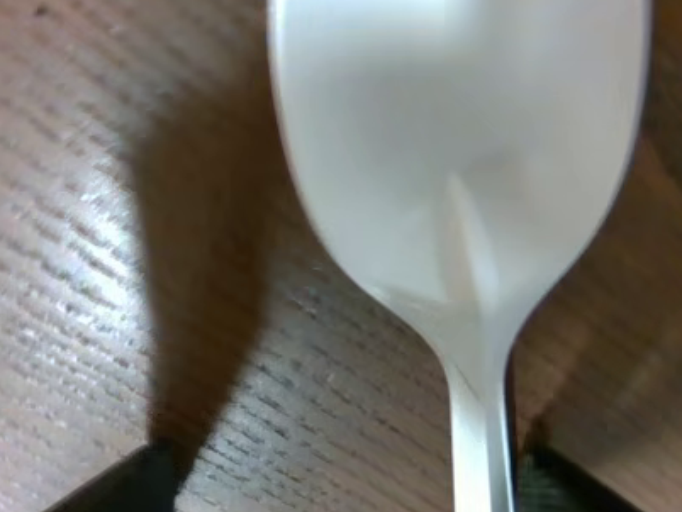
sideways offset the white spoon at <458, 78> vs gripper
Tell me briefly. Estimate: 0.6 inches to the right.
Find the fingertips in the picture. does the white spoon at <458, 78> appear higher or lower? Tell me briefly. The white spoon at <458, 78> is higher in the picture.
